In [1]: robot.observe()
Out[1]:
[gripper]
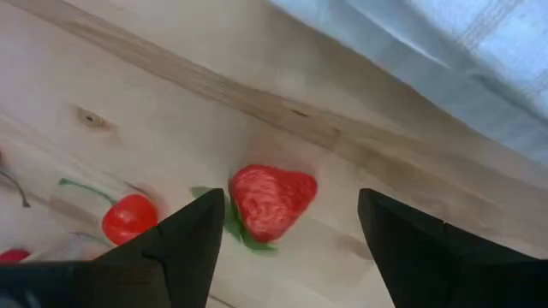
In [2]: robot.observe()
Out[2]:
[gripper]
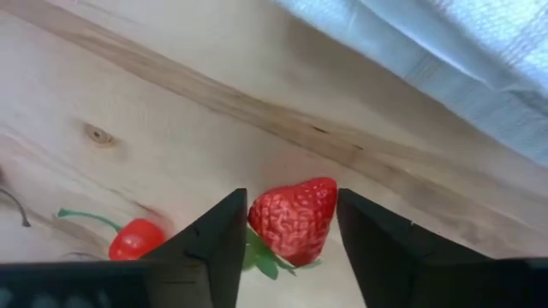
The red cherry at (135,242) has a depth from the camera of 13 cm.
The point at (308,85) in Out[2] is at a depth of 10 cm.
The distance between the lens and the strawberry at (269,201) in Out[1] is 11 cm.
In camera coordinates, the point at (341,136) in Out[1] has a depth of 12 cm.
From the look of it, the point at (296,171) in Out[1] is 13 cm from the camera.
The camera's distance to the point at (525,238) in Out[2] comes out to 11 cm.
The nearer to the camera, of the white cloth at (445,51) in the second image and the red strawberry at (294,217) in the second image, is the white cloth.
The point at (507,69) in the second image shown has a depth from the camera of 7 cm.
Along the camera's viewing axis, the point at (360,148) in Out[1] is 12 cm out.
